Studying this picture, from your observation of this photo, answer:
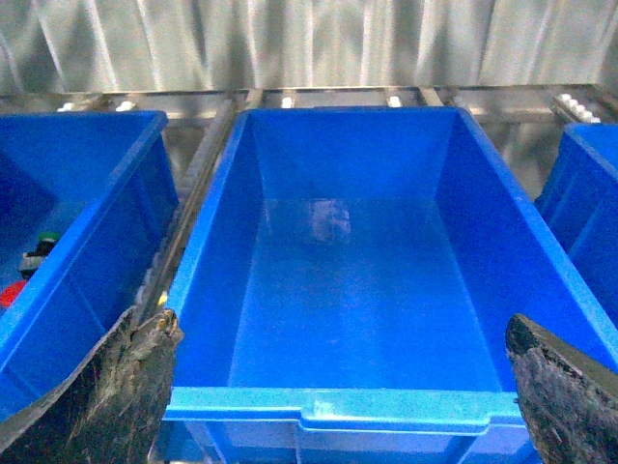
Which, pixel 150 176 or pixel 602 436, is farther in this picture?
pixel 150 176

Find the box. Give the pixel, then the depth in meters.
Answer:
(328, 408), 0.240 meters

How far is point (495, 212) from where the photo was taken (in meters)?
0.477

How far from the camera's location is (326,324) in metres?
0.543

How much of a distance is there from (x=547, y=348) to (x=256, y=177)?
2.074ft

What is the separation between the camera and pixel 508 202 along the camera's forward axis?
1.464 ft

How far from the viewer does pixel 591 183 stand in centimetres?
49.3

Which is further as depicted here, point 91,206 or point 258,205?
point 258,205

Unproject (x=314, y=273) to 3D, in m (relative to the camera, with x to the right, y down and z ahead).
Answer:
(0.008, 0.056, 0.598)

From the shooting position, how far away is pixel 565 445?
78mm

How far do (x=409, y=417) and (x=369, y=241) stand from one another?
1.398 ft

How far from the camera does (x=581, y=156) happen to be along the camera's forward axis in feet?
1.656

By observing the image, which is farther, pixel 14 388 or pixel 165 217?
pixel 165 217

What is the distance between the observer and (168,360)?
3.68 inches

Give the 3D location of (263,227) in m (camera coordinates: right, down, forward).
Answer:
(-0.082, -0.016, 0.689)

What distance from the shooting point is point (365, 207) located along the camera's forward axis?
0.718m

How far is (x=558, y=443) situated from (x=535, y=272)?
0.336 m

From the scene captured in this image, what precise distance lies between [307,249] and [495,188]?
0.977 ft
